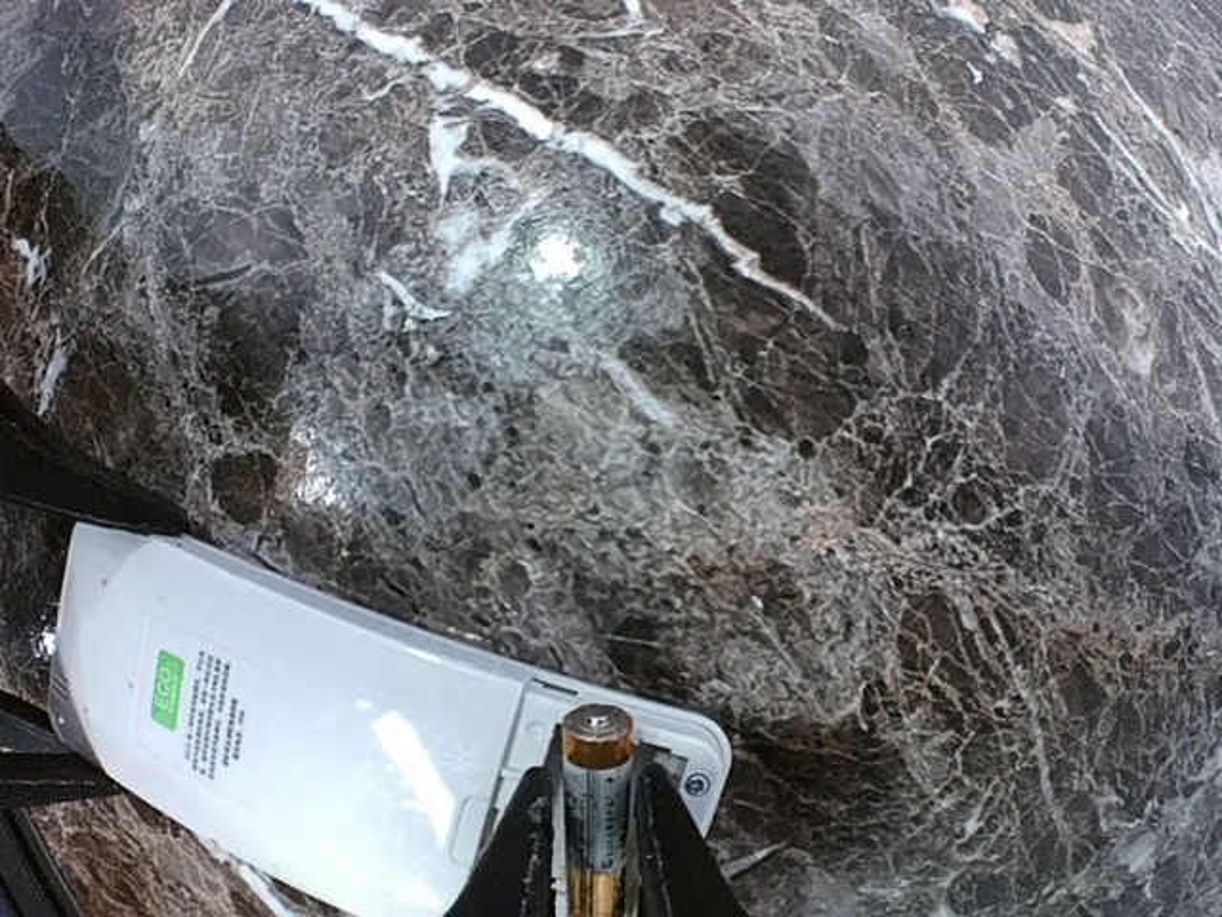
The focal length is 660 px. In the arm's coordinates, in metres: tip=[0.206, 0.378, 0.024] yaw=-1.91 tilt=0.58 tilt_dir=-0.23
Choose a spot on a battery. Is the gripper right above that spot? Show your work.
Battery: pixel (596, 734)
Spot straight below the gripper: (601, 762)
Error right in the image ≈ 0.001 m
Error up in the image ≈ 0.013 m
Image right, in the arm's axes = (cos(yaw), sin(yaw)) = (cos(-1.91), sin(-1.91)) = (-0.333, -0.943)
Image up, in the arm's axes = (-sin(yaw), cos(yaw)) = (0.943, -0.333)
Move = error right · image right + error up · image up = 0.001 · (-0.333, -0.943) + 0.013 · (0.943, -0.333) = (0.012, -0.005) m
New position = tip + move = (0.206, 0.378) + (0.012, -0.005) = (0.218, 0.373) m
Length of the move = √(0.012² + (-0.005)²) = 0.013 m
Lined up (within 0.02 m)? 0.013 < 0.02, so yes
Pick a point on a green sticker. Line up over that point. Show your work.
Green sticker: pixel (167, 688)
Spot straight below the gripper: (601, 762)
Error right in the image ≈ -0.080 m
Error up in the image ≈ 0.010 m
Image right, in the arm's axes = (cos(yaw), sin(yaw)) = (cos(-1.91), sin(-1.91)) = (-0.333, -0.943)
Image up, in the arm's axes = (-sin(yaw), cos(yaw)) = (0.943, -0.333)
Move = error right · image right + error up · image up = -0.080 · (-0.333, -0.943) + 0.010 · (0.943, -0.333) = (0.036, 0.072) m
New position = tip + move = (0.206, 0.378) + (0.036, 0.072) = (0.242, 0.450) m
Length of the move = √(0.036² + 0.072²) = 0.080 m
Lined up before the move (within 0.02 m)? 0.080 ≥ 0.02, so no
